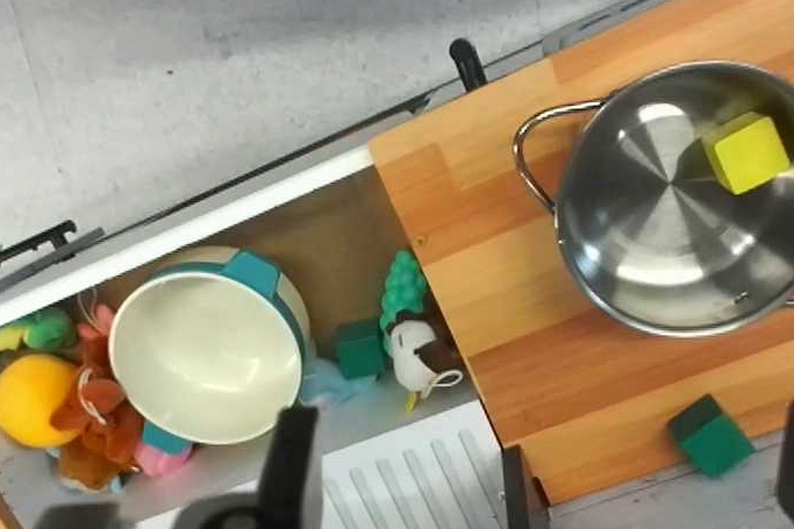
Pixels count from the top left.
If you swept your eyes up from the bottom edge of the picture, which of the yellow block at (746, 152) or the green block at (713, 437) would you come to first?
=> the green block
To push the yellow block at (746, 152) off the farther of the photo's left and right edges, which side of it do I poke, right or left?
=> right
